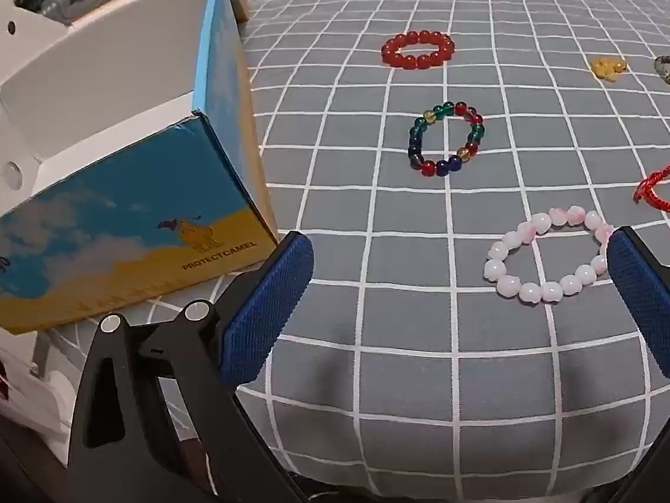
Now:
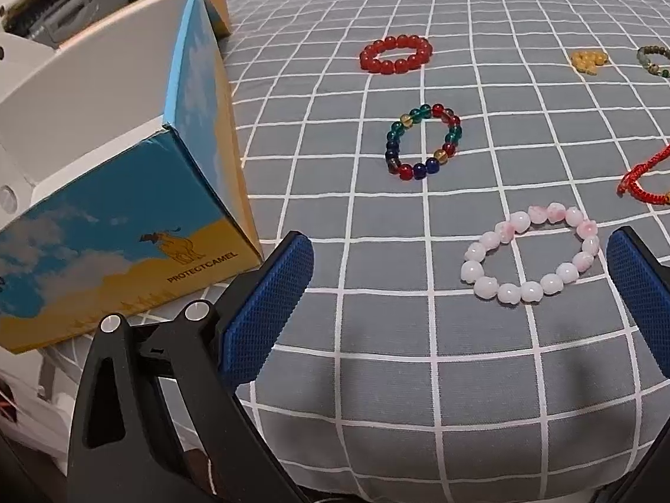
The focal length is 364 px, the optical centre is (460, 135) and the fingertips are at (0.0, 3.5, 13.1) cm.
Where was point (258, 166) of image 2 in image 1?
[277, 155]
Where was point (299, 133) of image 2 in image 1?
[320, 123]
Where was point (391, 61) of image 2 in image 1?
[413, 56]
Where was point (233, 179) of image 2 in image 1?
[253, 168]
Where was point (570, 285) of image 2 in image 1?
[588, 286]
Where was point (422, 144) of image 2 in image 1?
[445, 141]
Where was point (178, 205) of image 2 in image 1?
[201, 193]
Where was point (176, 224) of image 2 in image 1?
[197, 211]
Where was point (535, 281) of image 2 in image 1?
[555, 282]
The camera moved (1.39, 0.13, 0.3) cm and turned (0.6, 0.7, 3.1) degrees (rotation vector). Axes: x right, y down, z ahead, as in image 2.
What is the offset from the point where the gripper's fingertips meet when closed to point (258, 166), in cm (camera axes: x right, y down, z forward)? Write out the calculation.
Same point in image 1: (277, 155)
Lens distortion: too large to triangulate
Depth: about 25.3 cm
Right of the camera: about -15.8 cm
Down from the camera: about 2.4 cm
From the fingertips = (right, down, depth) - fingertips = (-15.8, 2.4, 25.3) - (0.0, 3.5, 13.1) = (-15.8, -1.1, 12.2) cm
Is that point where the fingertips would close? no
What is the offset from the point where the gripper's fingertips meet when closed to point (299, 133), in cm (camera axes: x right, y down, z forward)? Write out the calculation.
Same point in image 1: (320, 123)
Lens distortion: too large to triangulate
Depth: about 27.8 cm
Right of the camera: about -13.2 cm
Down from the camera: about -0.2 cm
From the fingertips = (right, down, depth) - fingertips = (-13.2, -0.2, 27.8) - (0.0, 3.5, 13.1) = (-13.2, -3.7, 14.7) cm
Is that point where the fingertips would close? no
